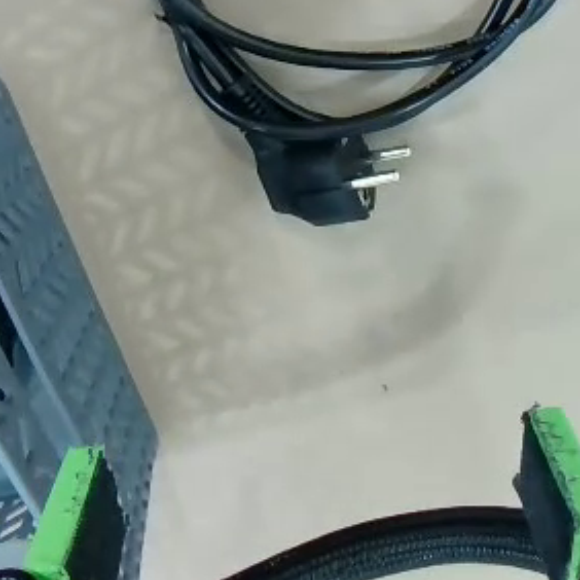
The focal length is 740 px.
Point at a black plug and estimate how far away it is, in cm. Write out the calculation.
Location: (325, 182)
Endpoints: (324, 225), (328, 141)
Span in the image = sqrt((328 - 324)^2 + (225 - 141)^2) = 84 px
Real span ≈ 3.2 cm
Depth = focal length * real span / span in the image = 740 * 3.2 / 84 = 28.2 cm
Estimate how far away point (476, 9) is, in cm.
27.0
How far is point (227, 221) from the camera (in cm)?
29.7
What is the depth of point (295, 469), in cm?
34.6
